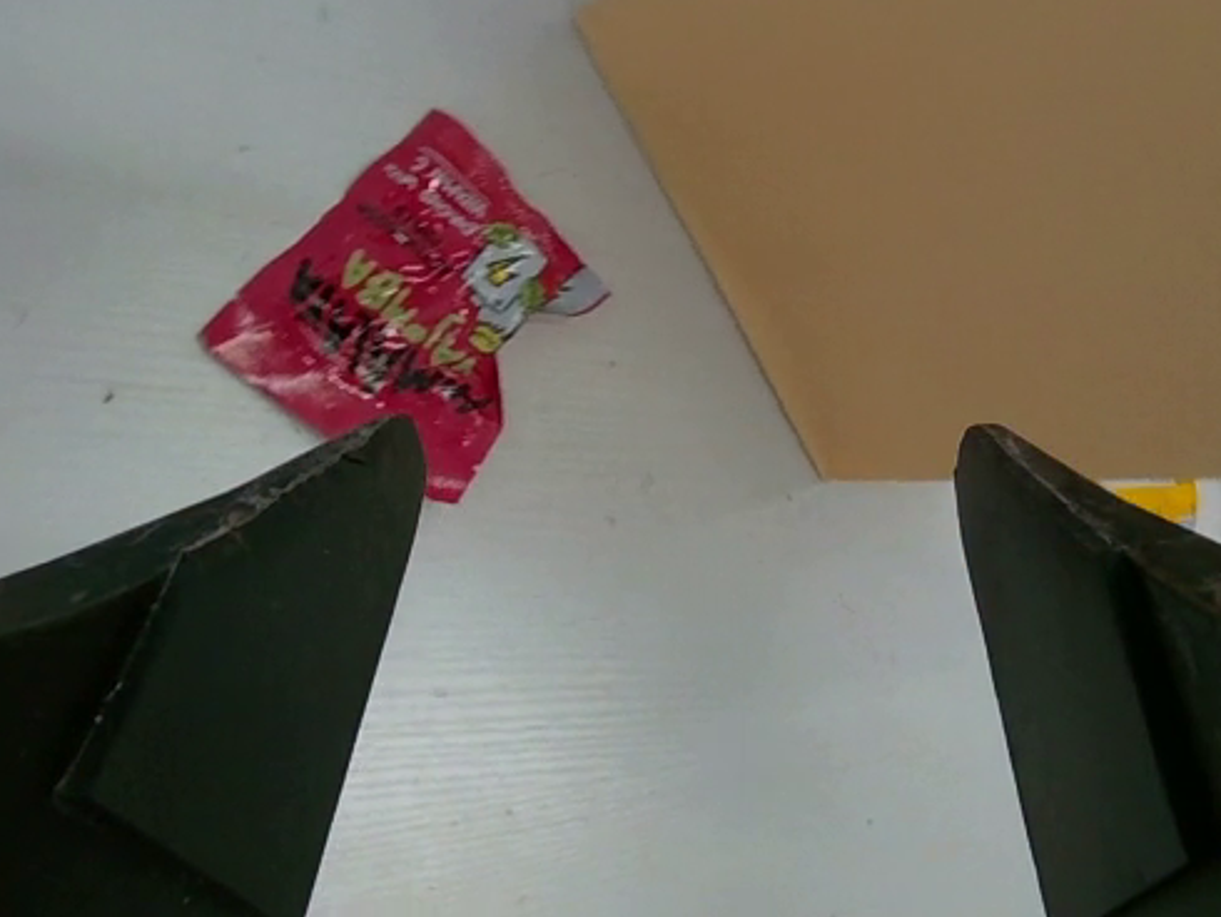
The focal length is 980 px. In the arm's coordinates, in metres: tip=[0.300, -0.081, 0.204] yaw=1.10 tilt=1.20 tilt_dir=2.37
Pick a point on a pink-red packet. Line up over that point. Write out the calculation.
Pink-red packet: pixel (384, 312)
Spot straight below the gripper: (336, 492)
Gap right in the image ≈ 0.008 m
Gap up in the image ≈ 0.056 m
Image right, in the arm's axes = (cos(yaw), sin(yaw)) = (cos(1.10), sin(1.10)) = (0.454, 0.891)
Image up, in the arm's axes = (-sin(yaw), cos(yaw)) = (-0.891, 0.454)
Move = gap right × image right + gap up × image up = 0.008 × (0.454, 0.891) + 0.056 × (-0.891, 0.454) = (-0.046, 0.033) m
Goal = tip + move = (0.300, -0.081) + (-0.046, 0.033) = (0.254, -0.048) m
Distance to move = √((-0.046)² + 0.033²) = 0.057 m
Lined up to begin with (within 0.02 m)? 0.057 ≥ 0.02, so no
